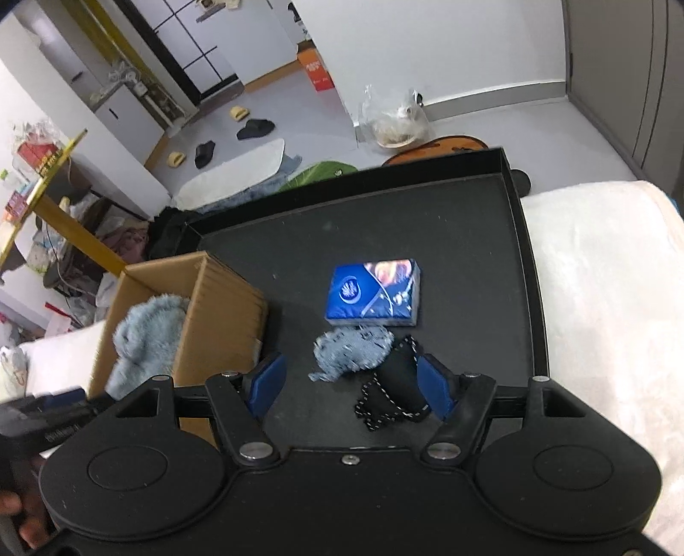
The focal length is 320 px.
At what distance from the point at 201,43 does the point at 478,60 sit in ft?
7.472

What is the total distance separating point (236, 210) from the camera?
356 millimetres

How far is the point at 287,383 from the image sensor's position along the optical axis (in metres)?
0.257

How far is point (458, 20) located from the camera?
701 millimetres

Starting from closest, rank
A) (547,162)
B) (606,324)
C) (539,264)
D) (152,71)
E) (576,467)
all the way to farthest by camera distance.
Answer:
(576,467) < (606,324) < (539,264) < (547,162) < (152,71)

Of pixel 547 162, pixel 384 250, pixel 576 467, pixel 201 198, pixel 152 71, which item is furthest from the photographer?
pixel 152 71

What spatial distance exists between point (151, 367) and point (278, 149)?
4.097 ft

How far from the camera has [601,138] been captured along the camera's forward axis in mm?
745

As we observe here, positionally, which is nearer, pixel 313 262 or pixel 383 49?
pixel 313 262

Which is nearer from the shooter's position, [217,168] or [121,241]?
[121,241]

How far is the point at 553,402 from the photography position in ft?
0.243

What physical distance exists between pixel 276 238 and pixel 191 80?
110.53 inches

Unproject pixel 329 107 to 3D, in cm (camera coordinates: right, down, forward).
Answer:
(-10.5, -82.6, 133.5)

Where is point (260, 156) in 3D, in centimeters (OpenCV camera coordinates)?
(-40.9, -56.6, 130.5)

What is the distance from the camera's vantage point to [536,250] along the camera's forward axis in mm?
222

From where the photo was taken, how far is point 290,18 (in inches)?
56.82

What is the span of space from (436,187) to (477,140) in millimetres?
794

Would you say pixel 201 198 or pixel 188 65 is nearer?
pixel 201 198

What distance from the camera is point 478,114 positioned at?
0.975m

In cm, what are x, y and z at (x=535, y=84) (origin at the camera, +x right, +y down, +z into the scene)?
(67.5, -73.1, 85.9)

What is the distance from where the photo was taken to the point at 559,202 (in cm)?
23.6

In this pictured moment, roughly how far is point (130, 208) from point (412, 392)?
5.203 feet

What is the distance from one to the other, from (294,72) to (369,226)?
6.759ft
